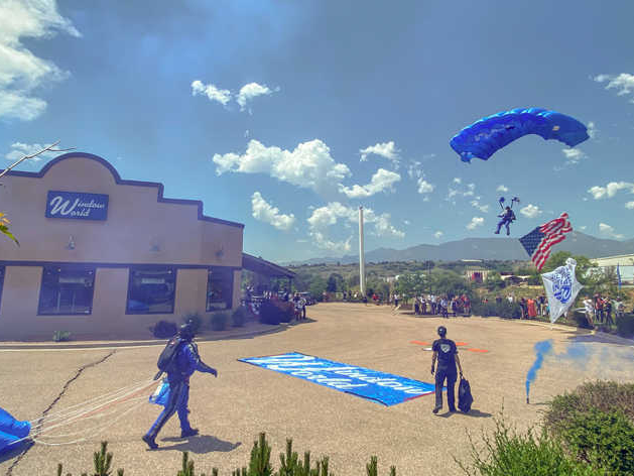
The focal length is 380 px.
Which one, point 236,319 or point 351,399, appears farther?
point 236,319

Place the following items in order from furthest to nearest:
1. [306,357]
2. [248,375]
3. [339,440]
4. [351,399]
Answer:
[306,357]
[248,375]
[351,399]
[339,440]

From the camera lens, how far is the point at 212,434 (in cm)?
591

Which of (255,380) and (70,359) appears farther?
(70,359)

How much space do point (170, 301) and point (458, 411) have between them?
561 inches

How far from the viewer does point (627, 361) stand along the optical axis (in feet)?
39.0

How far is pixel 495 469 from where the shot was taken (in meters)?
3.65

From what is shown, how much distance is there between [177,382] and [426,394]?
5.28 metres

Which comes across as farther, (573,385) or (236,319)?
(236,319)

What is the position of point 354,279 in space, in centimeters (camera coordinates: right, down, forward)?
(763, 872, 7874)

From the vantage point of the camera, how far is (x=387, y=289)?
4760 cm

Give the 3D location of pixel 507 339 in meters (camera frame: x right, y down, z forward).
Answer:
(8.27, 4.42, 16.79)

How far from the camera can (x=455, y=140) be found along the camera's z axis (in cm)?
1309

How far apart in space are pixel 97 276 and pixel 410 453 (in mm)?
15919

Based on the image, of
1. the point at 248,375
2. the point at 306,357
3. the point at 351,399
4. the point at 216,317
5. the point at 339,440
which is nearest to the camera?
the point at 339,440

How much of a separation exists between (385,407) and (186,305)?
42.6ft

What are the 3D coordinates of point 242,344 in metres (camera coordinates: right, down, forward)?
(-2.89, 4.11, 14.52)

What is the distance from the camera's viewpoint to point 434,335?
18071mm

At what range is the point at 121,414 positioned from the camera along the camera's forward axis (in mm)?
6647

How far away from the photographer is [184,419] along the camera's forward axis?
19.1ft

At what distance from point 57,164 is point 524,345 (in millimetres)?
21269

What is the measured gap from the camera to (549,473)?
3368 mm

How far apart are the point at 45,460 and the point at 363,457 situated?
4.26m
